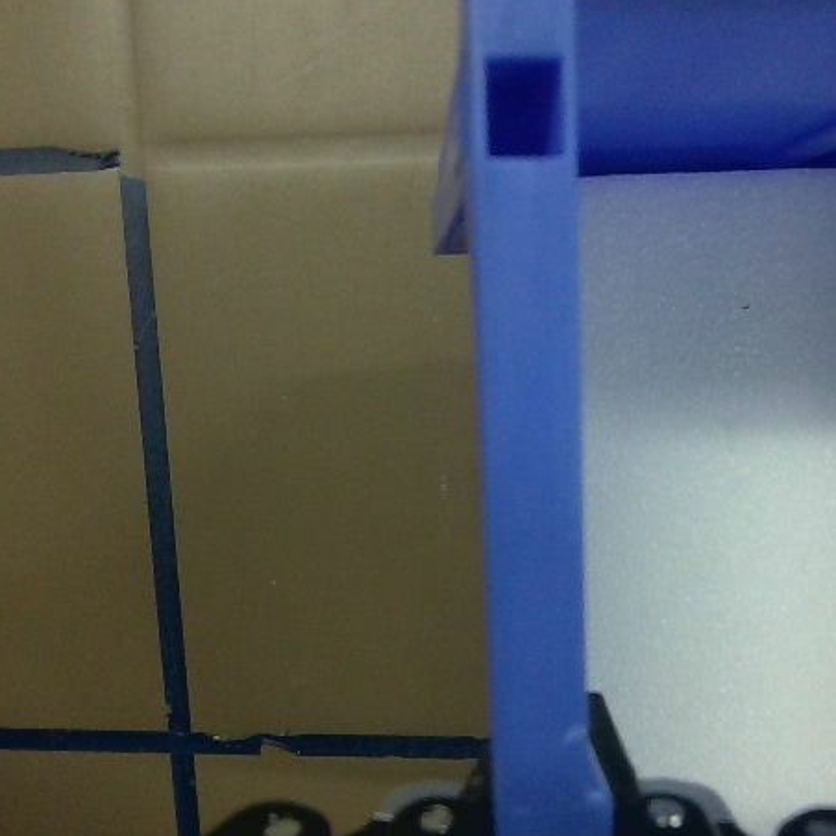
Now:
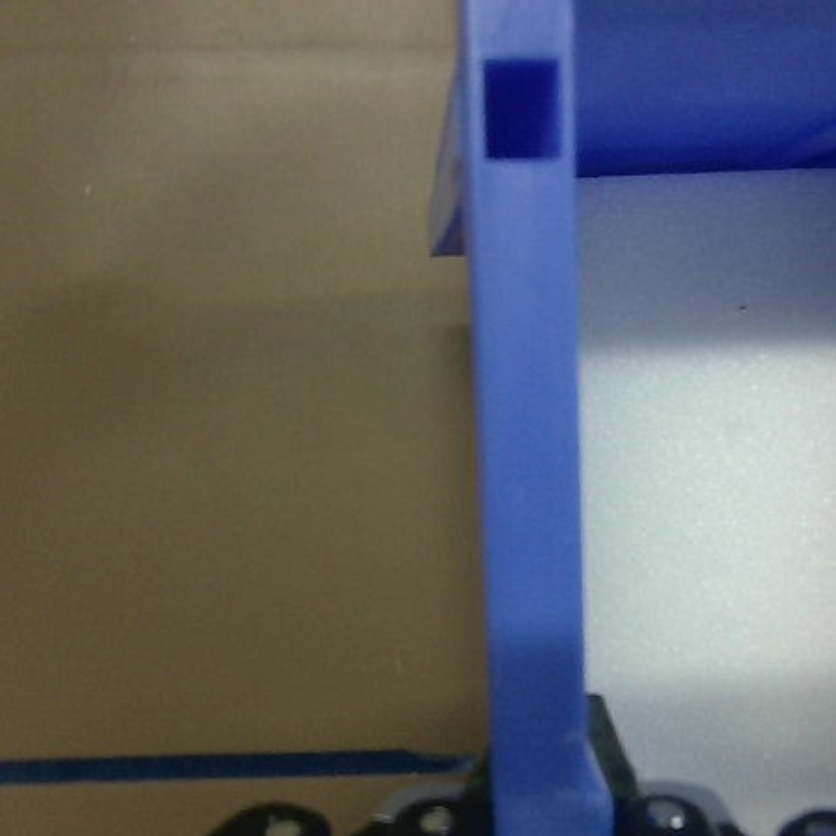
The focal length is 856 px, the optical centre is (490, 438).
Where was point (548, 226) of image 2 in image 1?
moved
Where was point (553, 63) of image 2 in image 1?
moved
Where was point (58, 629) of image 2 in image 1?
out of view
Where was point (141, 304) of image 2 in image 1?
out of view
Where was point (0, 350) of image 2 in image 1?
out of view
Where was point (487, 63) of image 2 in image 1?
moved
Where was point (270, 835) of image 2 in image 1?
on the gripper
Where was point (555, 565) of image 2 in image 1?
moved
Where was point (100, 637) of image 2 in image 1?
out of view
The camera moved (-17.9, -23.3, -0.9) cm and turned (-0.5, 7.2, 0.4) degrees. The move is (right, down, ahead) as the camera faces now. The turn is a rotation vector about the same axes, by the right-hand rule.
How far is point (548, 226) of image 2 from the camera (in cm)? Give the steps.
In image 1: it moved, so can't triangulate
Depth by eye ≈ 9.6 cm
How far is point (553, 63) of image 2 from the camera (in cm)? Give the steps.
In image 1: it moved, so can't triangulate
Depth by eye ≈ 9.4 cm
